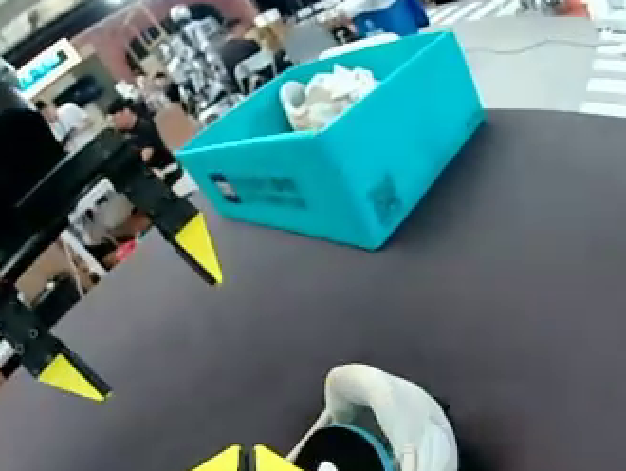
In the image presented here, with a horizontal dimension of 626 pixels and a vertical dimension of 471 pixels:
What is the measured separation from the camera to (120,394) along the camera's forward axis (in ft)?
1.378

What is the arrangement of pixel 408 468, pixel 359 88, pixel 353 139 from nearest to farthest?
pixel 408 468 < pixel 353 139 < pixel 359 88

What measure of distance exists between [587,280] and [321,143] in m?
0.254

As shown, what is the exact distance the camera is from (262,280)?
471 mm

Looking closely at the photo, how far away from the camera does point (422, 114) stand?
43.3 centimetres

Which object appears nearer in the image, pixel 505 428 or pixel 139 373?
pixel 505 428

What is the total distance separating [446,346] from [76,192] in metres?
0.273

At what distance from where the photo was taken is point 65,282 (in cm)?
213.4

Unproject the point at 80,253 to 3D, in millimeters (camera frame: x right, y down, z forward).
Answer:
(-1449, 73, 2216)

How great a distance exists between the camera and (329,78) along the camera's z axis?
23.80 inches

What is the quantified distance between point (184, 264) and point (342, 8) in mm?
2990

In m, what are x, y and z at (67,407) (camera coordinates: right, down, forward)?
(-0.346, 0.236, 0.450)

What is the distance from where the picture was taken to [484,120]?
0.529 m

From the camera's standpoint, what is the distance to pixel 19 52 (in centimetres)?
448.8

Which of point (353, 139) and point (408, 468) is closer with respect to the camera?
point (408, 468)

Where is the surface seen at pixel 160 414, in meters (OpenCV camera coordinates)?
(-0.156, 0.184, 0.362)

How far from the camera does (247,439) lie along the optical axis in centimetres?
29.4

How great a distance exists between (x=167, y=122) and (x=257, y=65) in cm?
186.1

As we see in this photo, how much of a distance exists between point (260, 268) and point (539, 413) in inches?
14.32

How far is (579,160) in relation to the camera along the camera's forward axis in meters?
0.374

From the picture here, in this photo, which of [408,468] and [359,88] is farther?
[359,88]

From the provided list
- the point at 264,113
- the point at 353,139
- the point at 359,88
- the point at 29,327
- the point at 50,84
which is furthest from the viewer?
the point at 50,84

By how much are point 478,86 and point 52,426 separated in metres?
3.004
